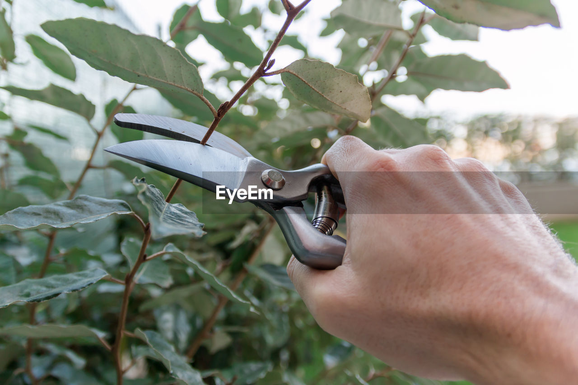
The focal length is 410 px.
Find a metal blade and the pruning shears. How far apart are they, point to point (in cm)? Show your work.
Metal blade: at (187, 161), depth ≈ 19.0 cm
Pruning shears: at (244, 176), depth ≈ 20.0 cm
Difference in the image plane ≈ 2.6 cm
Depth difference = 20.0 - 19.0 = 1.0 cm
Distance = √(difference in the image plane² + depth difference²) = √(2.6² + 1.0²) = 2.8 cm
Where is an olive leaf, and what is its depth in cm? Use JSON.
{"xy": [127, 54], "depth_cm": 17.2}
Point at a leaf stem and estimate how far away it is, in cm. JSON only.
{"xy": [125, 304], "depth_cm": 21.8}
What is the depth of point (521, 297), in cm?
14.6
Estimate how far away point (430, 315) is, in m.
0.150
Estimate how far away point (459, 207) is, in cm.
16.5
